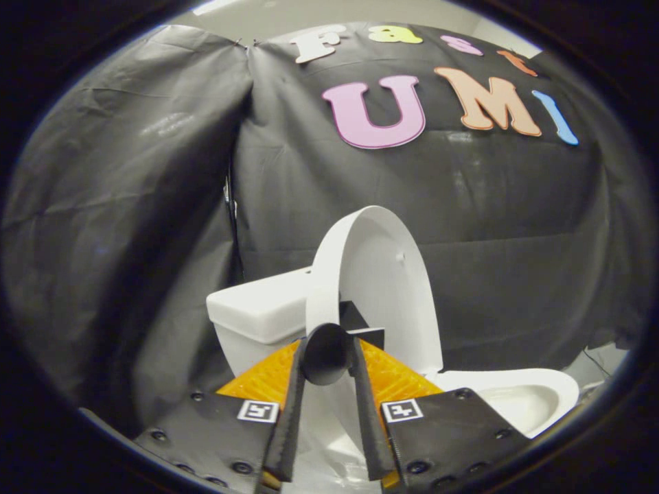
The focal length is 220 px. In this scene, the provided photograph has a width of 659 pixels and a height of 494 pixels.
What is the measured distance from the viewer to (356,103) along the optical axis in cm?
56.1

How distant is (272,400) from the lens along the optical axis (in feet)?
0.227

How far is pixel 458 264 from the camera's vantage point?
1.824 feet

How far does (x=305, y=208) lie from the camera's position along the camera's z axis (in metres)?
0.649

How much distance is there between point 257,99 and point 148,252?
729 mm

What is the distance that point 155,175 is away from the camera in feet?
1.354

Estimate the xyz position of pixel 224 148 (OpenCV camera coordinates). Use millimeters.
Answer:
(-345, -373, 613)

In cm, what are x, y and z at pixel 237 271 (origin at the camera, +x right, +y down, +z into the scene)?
(-28.6, 8.4, 65.2)

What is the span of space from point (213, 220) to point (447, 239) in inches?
26.39

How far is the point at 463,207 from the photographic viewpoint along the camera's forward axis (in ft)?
1.744

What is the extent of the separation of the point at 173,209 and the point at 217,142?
29.1cm

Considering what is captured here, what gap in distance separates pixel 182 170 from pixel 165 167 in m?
0.055

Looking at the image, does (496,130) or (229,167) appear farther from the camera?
(229,167)

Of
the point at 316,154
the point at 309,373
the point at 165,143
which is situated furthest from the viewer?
the point at 316,154

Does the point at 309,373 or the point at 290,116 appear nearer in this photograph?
the point at 309,373

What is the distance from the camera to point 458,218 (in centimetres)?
54.0

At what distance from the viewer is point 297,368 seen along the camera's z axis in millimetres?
98
